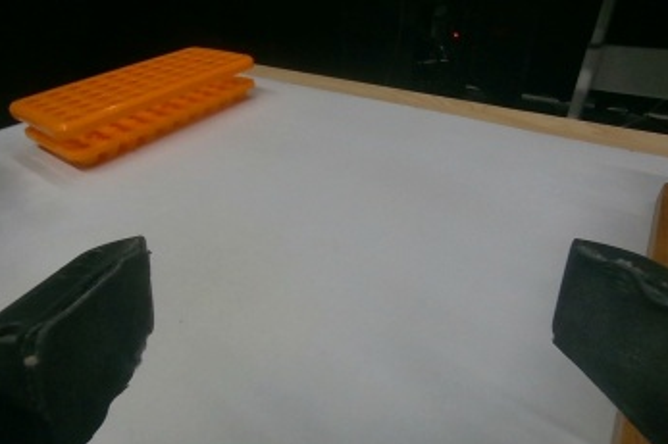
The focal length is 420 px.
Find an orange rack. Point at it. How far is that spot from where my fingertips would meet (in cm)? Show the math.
Where the fingertips would meet: pixel (342, 254), depth: about 11.2 cm
Orange rack: pixel (112, 110), depth: about 39.6 cm
Forward = object depth - fingertip depth = 39.6 - 11.2 = 28.4 cm
Right of the fingertips: about -19.5 cm
Down from the fingertips: about -12.0 cm
Total distance = sqrt(forward^2 + right^2 + down^2) = sqrt(28.4^2 + (-19.5)^2 + (-12.0)^2) = 36.5 cm
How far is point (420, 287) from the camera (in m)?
0.241
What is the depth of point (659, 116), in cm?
168.7
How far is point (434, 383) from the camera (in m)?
0.191
